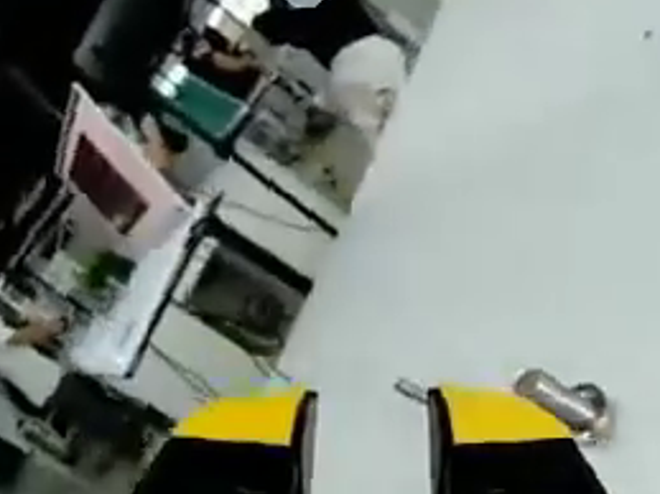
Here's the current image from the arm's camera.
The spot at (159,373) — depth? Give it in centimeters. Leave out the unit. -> 207.4
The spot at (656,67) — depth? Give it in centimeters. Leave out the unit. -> 37.7
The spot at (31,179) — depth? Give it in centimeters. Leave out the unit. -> 491.5
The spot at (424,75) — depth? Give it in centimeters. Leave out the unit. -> 89.4
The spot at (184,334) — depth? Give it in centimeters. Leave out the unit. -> 214.0
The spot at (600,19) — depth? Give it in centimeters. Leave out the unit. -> 49.3
